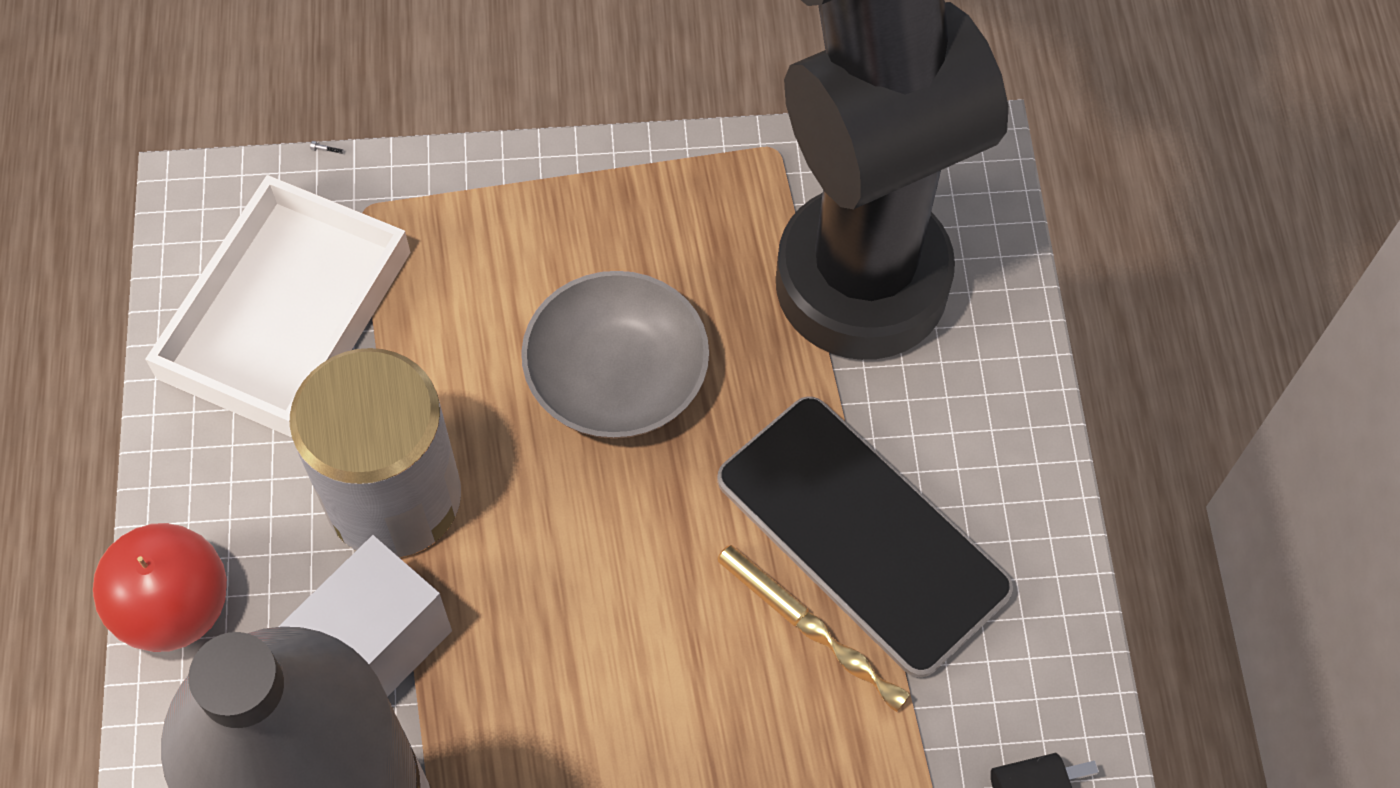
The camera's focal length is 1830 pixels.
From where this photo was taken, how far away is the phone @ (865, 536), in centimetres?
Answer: 98.6
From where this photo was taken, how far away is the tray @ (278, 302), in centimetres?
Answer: 105.0
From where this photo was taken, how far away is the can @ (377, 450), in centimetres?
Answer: 89.3
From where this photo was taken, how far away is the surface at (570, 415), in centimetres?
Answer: 101.1
